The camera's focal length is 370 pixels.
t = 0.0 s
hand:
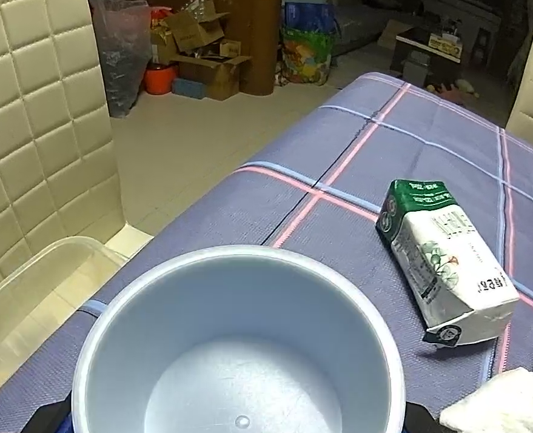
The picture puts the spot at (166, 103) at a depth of 216.7 centimetres.
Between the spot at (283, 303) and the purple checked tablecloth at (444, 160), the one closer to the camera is the spot at (283, 303).
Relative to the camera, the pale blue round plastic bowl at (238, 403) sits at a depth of 10.4 centimetres.
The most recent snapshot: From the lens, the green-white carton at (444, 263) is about 18.6 centimetres away.
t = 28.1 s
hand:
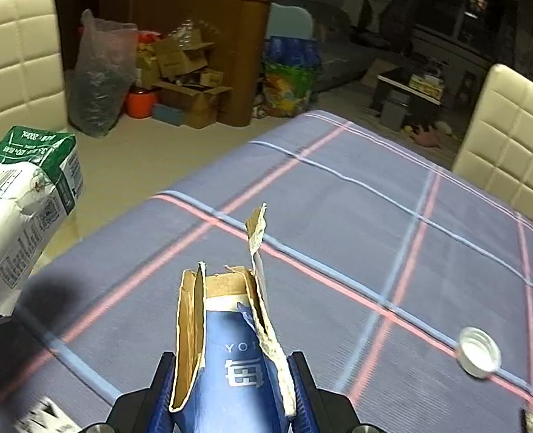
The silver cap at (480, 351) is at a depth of 24.1 centimetres.
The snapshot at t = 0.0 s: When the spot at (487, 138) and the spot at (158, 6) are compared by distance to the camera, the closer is the spot at (487, 138).
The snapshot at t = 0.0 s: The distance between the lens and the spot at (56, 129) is 45.1 centimetres.
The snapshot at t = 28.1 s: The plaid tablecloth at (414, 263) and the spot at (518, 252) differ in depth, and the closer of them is the plaid tablecloth at (414, 263).
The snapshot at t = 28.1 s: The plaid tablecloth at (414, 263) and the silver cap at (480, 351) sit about 10.6 centimetres from each other.
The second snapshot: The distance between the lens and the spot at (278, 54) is 248.0 centimetres.
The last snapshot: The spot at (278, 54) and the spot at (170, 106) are 84.2 centimetres apart.
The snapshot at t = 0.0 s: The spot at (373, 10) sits 435.7 centimetres from the camera.
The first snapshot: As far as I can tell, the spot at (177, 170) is 163.2 centimetres from the camera.
